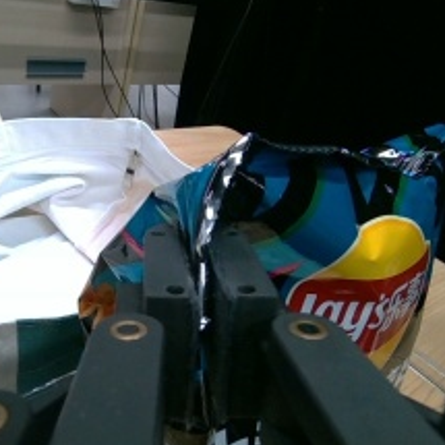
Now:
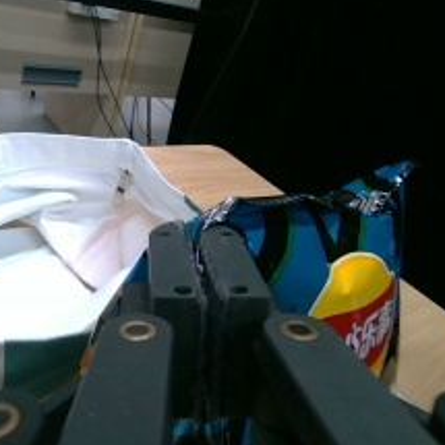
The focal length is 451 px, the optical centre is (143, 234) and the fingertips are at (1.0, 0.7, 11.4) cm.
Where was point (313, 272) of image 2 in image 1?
[339, 231]
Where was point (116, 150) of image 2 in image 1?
[124, 130]
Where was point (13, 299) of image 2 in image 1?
[26, 286]
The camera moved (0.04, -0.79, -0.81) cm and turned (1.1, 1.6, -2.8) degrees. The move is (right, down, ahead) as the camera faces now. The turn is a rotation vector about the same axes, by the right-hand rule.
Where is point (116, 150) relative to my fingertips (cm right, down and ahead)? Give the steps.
Same point in image 1: (124, 130)
Lens distortion: small
Corrected for the turn = (124, 130) rotated by (-1.1, -1.6, 2.8) degrees = (116, 138)
Disparity in y = 138 - 150 = -12 px
Pixels from centre = 138 - 234 = -96 px
Depth = (focal length × move down - pixels from centre × move ahead) / disparity = (451 × (-0.79) - (-96) × (-0.81)) / (-12) = (-356.29 - 77.76) / (-12) = -434.05 / (-12) = 36.2 cm
Right of the camera = (x - centre x) × depth / focal length = (116 - 143) × 36.2 / 451 = -2.2 cm
Down from the camera = (y - centre y) × depth / focal length = (150 - 234) × 36.2 / 451 = -6.7 cm
From the fingertips = (right, down, depth) - fingertips = (-2.2, -6.7, 36.2) - (1.0, 0.7, 11.4) = (-3.2, -7.4, 24.8) cm
Between the fingers? no
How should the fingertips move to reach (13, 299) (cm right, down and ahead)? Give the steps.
Same point in image 1: (26, 286)
Lens distortion: small, but the point shifts too little to triangulate reliably
Estimated depth ≈ 33.9 cm
Right of the camera = (x - centre x) × depth / focal length = (13 - 143) × 33.9 / 451 = -9.8 cm
Down from the camera = (y - centre y) × depth / focal length = (299 - 234) × 33.9 / 451 = 4.9 cm
From the fingertips = (right, down, depth) - fingertips = (-9.8, 4.9, 33.9) - (1.0, 0.7, 11.4) = (-10.8, 4.2, 22.5) cm
Between the fingers? no
